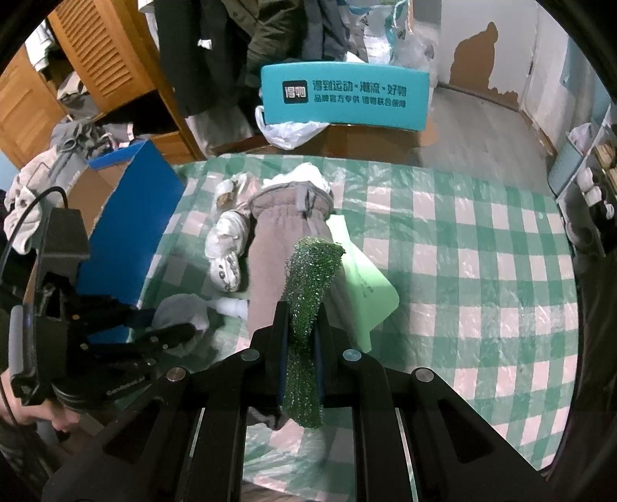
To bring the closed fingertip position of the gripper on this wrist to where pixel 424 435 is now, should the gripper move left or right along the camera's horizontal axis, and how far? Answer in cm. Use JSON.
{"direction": "right", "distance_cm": 3.2}

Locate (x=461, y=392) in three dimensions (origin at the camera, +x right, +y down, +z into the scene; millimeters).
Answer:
(169, 148, 170)

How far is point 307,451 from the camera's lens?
163mm

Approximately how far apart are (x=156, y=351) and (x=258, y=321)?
96 millimetres

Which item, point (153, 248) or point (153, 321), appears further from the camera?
point (153, 248)

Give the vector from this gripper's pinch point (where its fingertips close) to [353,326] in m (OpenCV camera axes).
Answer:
(0.053, 0.040, 0.094)

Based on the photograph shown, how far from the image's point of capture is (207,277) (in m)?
0.269

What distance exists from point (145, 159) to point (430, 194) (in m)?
0.378

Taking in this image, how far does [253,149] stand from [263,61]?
0.326 meters

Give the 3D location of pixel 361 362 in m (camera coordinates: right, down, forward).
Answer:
(0.021, 0.038, 0.071)

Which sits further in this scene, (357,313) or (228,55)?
(228,55)

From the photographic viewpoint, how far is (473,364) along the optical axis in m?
0.181

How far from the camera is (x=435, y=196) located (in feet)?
0.863

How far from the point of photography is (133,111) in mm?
807

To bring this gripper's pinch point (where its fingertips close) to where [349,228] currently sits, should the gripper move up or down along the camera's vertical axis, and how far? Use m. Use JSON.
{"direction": "up", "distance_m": 0.062}

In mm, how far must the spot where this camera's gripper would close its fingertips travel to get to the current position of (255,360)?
57

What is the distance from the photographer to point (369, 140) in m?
0.481

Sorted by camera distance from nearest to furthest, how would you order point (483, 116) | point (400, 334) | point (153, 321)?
point (153, 321), point (400, 334), point (483, 116)

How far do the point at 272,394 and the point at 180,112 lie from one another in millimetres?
707

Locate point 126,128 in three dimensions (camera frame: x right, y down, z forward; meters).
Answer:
(-0.801, -0.564, 0.784)

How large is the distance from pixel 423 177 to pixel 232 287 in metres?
0.267

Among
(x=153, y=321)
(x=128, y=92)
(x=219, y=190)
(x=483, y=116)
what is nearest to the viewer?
(x=153, y=321)

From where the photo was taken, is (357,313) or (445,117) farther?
(445,117)

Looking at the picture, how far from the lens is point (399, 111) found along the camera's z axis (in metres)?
0.390

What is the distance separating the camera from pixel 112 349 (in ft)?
0.388

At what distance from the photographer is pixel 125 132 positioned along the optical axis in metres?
0.783

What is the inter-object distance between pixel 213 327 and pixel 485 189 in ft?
1.281
